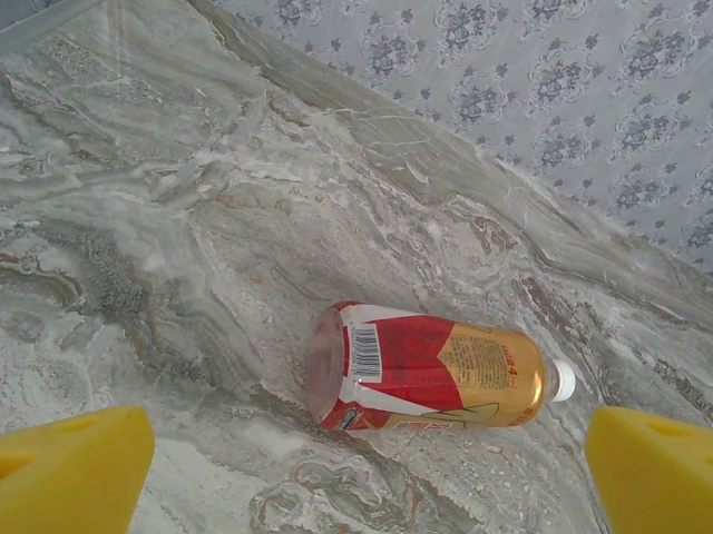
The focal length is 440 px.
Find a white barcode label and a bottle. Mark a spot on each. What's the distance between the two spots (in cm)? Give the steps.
White barcode label: at (364, 366), depth ≈ 22.4 cm
Bottle: at (387, 367), depth ≈ 22.8 cm
Gap across the image ≈ 1.2 cm
Depth gap = 22.8 − 22.4 = 0.4 cm
Straight-line distance = √(gap across the image² + depth gap²) = √(1.2² + 0.4²) = 1.3 cm
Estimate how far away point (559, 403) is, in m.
0.35
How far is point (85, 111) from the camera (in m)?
0.32
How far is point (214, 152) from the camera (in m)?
0.35
